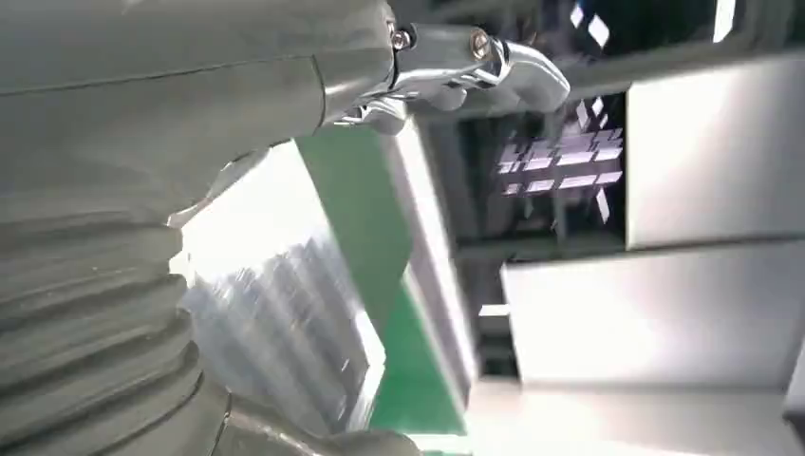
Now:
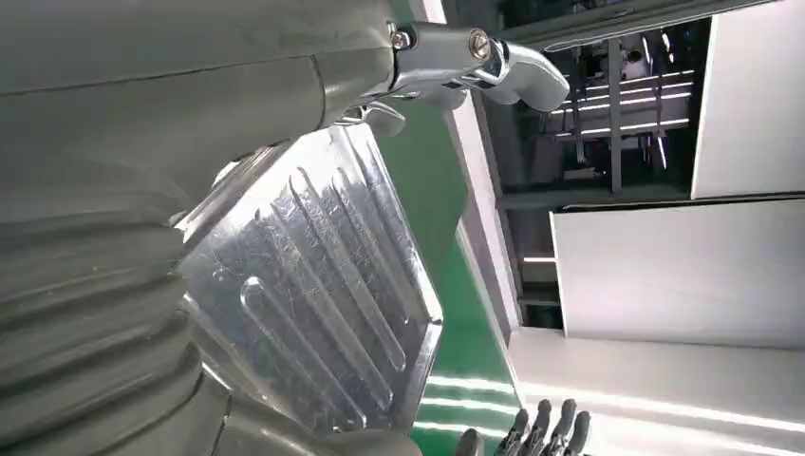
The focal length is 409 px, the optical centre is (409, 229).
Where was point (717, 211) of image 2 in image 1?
[653, 261]
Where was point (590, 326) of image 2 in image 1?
[546, 375]
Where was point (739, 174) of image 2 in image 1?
[668, 225]
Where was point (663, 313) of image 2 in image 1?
[613, 360]
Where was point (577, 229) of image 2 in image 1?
[528, 279]
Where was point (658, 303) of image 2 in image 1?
[608, 350]
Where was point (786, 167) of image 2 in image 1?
[705, 219]
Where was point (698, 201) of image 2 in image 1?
[635, 251]
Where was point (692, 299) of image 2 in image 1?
[639, 345]
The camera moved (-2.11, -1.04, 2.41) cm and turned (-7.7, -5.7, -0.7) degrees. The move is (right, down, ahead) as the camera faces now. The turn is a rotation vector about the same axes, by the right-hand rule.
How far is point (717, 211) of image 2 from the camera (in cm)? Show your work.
Same point in image 1: (653, 261)
Lens distortion: small
Corrected for the turn = (653, 261) rotated by (7.7, 5.7, 0.7) degrees = (711, 210)
Disparity in x = 711 - 717 = -6 px, too small to triangulate
Depth by eye ~ 205.9 cm
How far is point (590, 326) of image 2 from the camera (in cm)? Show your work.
Same point in image 1: (546, 375)
Lens distortion: small
Corrected for the turn = (546, 375) rotated by (7.7, 5.7, 0.7) degrees = (585, 322)
Disparity in x = 585 - 590 = -5 px, too small to triangulate
Depth by eye ~ 263.5 cm
